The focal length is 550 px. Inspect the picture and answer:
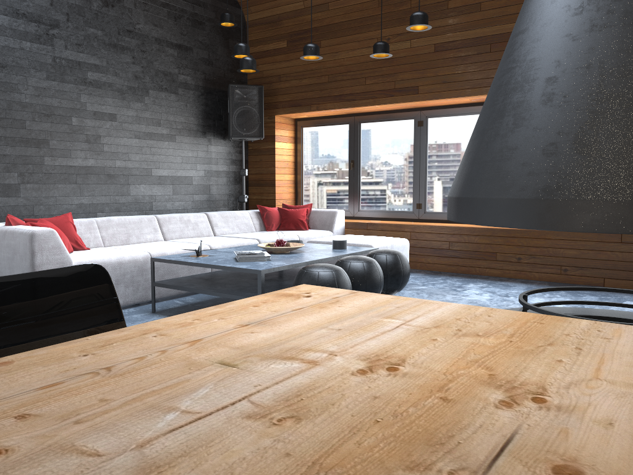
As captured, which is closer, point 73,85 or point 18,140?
point 18,140

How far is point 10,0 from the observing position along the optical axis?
16.8 feet

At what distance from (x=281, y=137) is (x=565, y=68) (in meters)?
6.27

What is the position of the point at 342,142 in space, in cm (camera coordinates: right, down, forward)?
(36, -129, 752)

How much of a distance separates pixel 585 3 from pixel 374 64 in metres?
5.19

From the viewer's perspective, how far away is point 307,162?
7878 mm

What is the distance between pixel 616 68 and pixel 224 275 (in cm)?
352

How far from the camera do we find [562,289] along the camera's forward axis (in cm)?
228

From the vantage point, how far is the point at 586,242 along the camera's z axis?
17.8ft

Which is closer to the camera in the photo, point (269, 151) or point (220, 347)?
point (220, 347)

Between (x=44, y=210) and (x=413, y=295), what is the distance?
3718mm

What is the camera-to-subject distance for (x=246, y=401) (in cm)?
64

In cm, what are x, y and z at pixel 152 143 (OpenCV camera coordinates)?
(-195, -111, 651)

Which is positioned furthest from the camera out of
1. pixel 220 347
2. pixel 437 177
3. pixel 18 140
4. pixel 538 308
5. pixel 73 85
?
pixel 437 177

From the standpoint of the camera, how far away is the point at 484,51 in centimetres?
586

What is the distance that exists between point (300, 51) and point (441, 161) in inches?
92.8

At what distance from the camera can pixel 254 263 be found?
388 centimetres

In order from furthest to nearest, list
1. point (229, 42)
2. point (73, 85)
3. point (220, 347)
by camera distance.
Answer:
point (229, 42)
point (73, 85)
point (220, 347)

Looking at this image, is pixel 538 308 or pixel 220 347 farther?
pixel 538 308

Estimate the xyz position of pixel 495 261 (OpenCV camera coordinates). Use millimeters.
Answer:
(1946, 278, 5961)

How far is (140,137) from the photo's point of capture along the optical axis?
6.36 meters

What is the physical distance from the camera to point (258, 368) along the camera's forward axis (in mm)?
749

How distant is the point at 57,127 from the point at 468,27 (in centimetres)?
444
